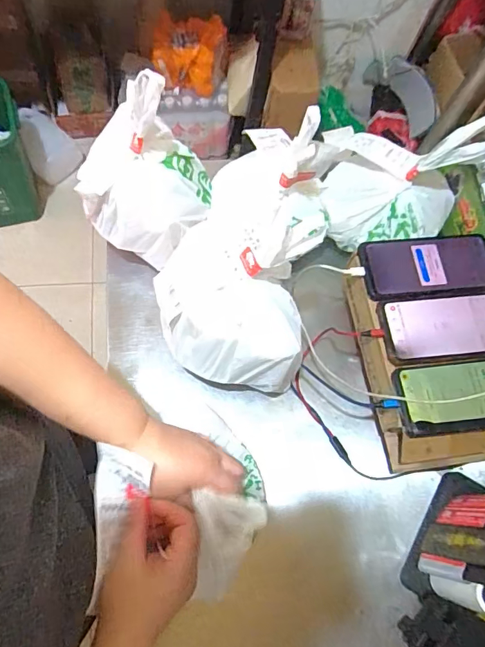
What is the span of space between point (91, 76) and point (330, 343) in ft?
4.66

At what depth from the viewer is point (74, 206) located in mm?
1561

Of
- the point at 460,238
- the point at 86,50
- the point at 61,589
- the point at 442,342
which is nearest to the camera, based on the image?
the point at 61,589

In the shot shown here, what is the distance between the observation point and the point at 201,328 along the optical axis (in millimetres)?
468

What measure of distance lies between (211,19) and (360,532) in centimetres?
140.0

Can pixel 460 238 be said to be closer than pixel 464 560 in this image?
No

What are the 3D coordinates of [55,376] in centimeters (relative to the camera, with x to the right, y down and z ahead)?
(-15.8, 4.6, 34.8)

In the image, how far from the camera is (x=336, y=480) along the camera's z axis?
0.55m

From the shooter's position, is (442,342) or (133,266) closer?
(442,342)

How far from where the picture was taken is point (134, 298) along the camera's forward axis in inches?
23.86

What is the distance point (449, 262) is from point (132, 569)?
48.5 cm

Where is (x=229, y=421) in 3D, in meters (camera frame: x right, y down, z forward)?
(-0.018, 0.130, 0.558)

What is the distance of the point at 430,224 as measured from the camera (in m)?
0.62

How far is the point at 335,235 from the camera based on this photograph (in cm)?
61.4

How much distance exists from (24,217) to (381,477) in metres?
1.42

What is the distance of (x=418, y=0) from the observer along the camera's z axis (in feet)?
4.30

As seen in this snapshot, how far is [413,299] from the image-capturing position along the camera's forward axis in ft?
1.73

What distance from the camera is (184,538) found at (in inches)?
13.85

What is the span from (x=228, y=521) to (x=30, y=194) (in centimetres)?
136.1

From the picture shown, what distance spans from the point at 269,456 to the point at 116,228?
1.170 feet

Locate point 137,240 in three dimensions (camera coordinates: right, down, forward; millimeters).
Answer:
(-136, -105, 552)

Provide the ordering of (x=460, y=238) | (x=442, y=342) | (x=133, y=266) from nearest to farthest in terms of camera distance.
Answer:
1. (x=442, y=342)
2. (x=460, y=238)
3. (x=133, y=266)
